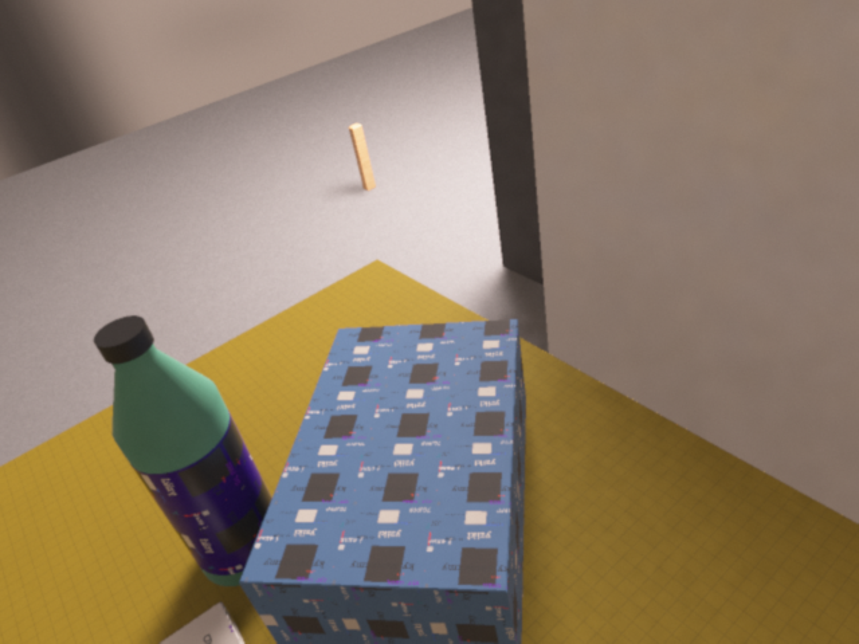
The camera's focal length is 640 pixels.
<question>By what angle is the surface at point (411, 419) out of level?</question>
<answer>0°</answer>
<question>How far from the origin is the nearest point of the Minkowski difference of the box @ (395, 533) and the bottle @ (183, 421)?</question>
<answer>2.8 centimetres</answer>
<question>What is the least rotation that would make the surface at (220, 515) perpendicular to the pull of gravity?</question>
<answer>90°</answer>
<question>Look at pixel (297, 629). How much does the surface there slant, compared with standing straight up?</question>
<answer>0°</answer>
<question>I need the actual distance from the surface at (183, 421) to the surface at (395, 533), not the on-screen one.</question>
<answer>14.6 centimetres</answer>
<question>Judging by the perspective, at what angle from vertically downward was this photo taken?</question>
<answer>54°</answer>
